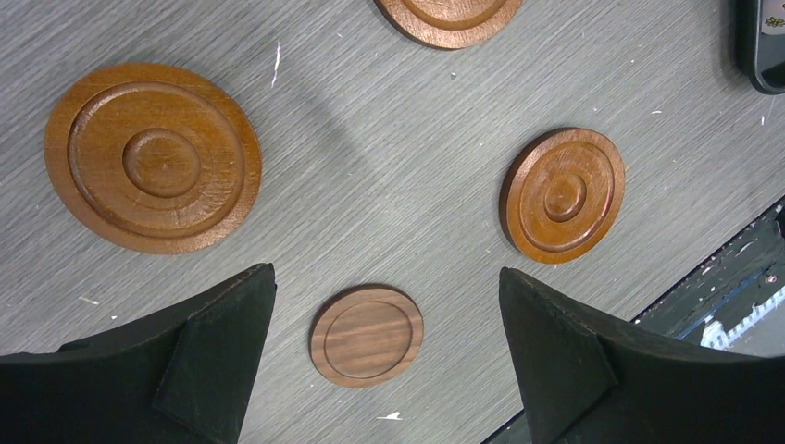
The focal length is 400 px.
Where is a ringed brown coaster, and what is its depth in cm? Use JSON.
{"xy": [151, 145], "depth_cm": 22.6}
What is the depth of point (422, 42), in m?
0.25
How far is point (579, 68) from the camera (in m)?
0.29
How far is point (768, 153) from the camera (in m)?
0.37
